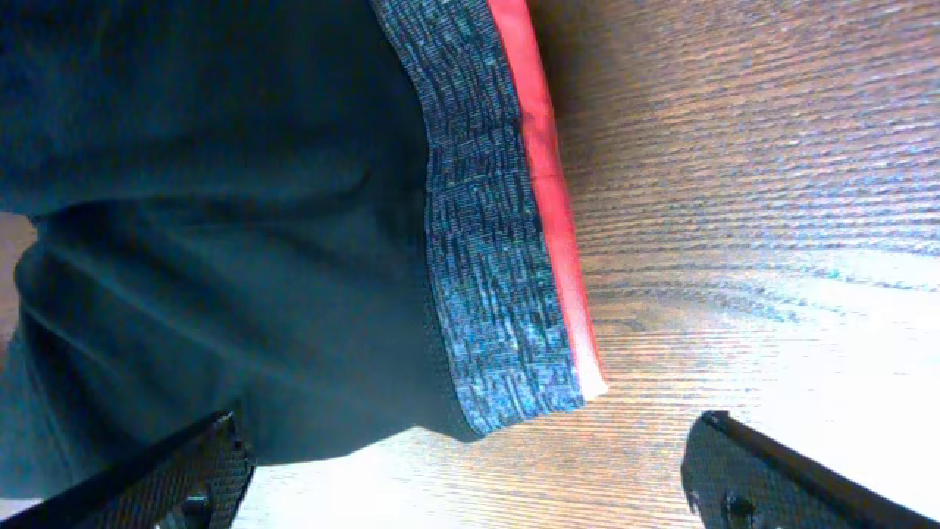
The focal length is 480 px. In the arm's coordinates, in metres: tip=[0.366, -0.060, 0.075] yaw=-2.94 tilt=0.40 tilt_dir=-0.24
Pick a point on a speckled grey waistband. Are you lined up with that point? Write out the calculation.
Speckled grey waistband: at (501, 318)
Spot straight below the gripper: (521, 350)
Offset right in the image ≈ -0.006 m
Offset up in the image ≈ 0.008 m
Image right, in the arm's axes = (cos(yaw), sin(yaw)) = (cos(-2.94), sin(-2.94)) = (-0.980, -0.200)
Image up, in the arm's axes = (-sin(yaw), cos(yaw)) = (0.200, -0.980)
Move = offset right × image right + offset up × image up = -0.006 × (-0.980, -0.200) + 0.008 × (0.200, -0.980) = (0.007, -0.007) m
Target = tip + move = (0.366, -0.060) + (0.007, -0.007) = (0.373, -0.067) m
Distance to move = √(0.007² + (-0.007)²) = 0.010 m
Lined up (within 0.02 m)? 0.010 < 0.02, so yes
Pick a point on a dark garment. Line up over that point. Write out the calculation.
Dark garment: at (223, 166)
Spot straight below the gripper: (521, 350)
Offset right in the image ≈ -0.127 m
Offset up in the image ≈ 0.045 m
Image right, in the arm's axes = (cos(yaw), sin(yaw)) = (cos(-2.94), sin(-2.94)) = (-0.980, -0.200)
Image up, in the arm's axes = (-sin(yaw), cos(yaw)) = (0.200, -0.980)
Move = offset right × image right + offset up × image up = -0.127 × (-0.980, -0.200) + 0.045 × (0.200, -0.980) = (0.133, -0.019) m
Target = tip + move = (0.366, -0.060) + (0.133, -0.019) = (0.499, -0.079) m
Distance to move = √(0.133² + (-0.019)²) = 0.134 m
Lined up already (within 0.02 m)? 0.134 ≥ 0.02, so no
